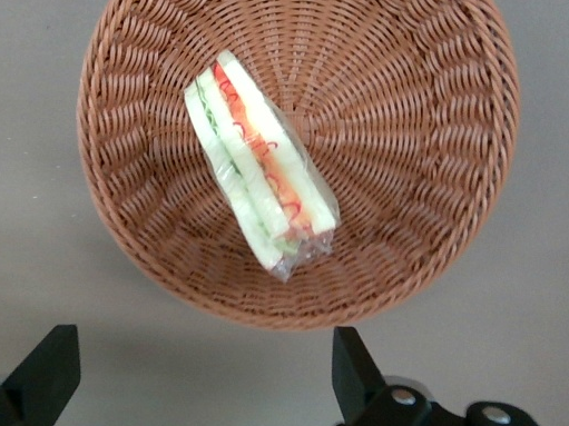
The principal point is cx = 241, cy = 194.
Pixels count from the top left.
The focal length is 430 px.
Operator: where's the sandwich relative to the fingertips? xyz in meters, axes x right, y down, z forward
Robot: (0.023, -0.065, 0.081)
